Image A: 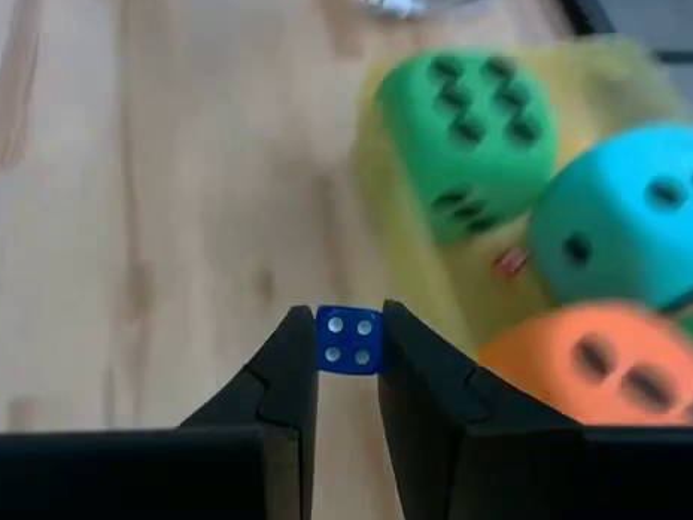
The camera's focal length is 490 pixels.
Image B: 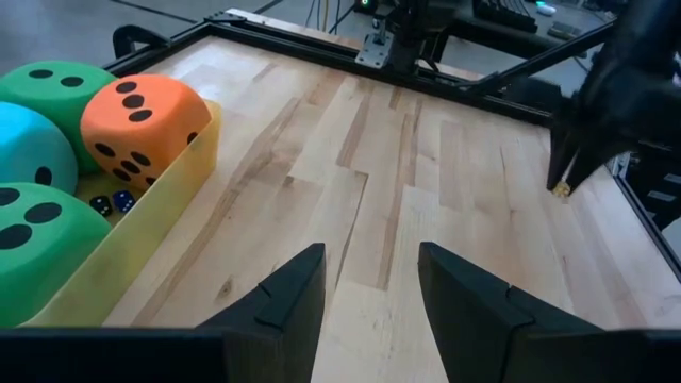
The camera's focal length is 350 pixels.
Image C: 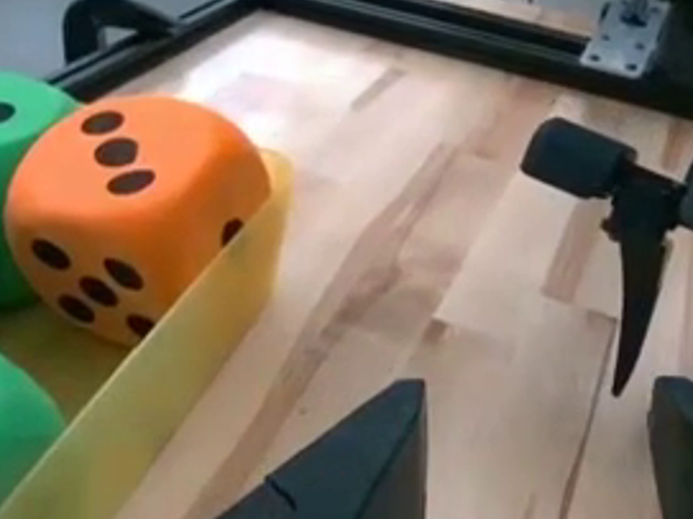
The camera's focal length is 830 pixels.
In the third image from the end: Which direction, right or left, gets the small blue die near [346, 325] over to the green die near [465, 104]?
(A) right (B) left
A
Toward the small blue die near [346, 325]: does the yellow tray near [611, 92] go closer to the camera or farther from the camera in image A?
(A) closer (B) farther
A
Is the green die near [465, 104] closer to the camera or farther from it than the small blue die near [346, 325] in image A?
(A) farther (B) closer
A
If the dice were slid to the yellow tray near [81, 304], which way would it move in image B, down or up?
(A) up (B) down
B
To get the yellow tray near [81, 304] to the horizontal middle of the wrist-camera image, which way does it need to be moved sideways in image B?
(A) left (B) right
B
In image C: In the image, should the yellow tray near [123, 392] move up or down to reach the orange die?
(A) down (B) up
B
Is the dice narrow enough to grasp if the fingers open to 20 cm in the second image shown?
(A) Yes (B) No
A
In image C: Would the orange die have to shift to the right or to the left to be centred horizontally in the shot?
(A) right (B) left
A
